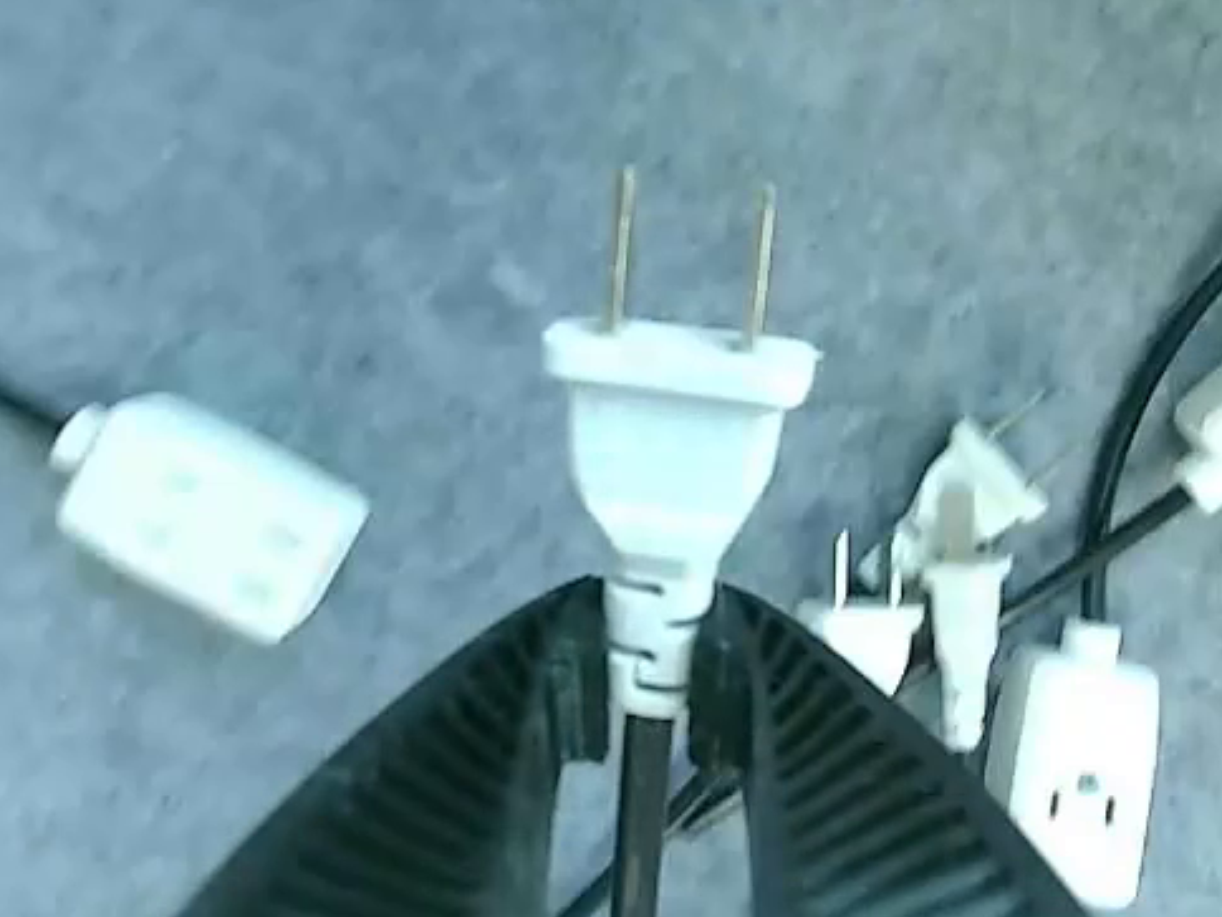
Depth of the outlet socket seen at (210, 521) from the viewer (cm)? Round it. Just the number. 23
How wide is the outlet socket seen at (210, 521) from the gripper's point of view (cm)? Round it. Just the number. 4
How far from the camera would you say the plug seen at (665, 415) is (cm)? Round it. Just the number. 12
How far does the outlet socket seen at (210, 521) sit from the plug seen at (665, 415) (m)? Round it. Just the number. 0.16
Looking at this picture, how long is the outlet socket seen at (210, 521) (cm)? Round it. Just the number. 6
